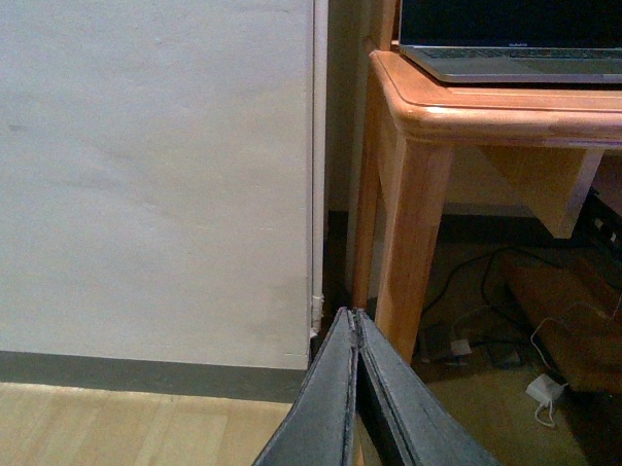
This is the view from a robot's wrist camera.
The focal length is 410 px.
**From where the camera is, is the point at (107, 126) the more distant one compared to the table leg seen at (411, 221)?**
yep

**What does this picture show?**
It shows a low view of a wooden desk with a laptop on top, a white wall to its left, cables and adapters on the floor beneath it, and a dark pointed gripper at the bottom edge.

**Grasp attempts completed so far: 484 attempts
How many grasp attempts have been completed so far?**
484 attempts

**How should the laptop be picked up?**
Gently, keeping it level and well supported

